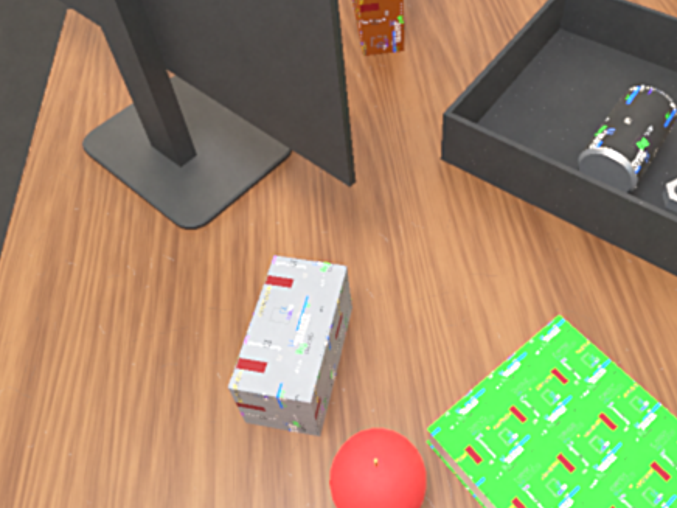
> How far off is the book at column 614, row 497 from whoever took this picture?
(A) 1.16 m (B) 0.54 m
B
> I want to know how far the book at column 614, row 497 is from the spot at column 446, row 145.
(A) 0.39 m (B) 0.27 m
A
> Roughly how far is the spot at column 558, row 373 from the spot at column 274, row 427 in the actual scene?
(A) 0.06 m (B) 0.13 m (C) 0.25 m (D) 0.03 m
C
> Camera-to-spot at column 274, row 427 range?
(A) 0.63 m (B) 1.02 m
A
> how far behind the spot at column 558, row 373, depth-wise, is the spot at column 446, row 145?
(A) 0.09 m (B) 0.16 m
B
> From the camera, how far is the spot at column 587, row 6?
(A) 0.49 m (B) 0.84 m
B
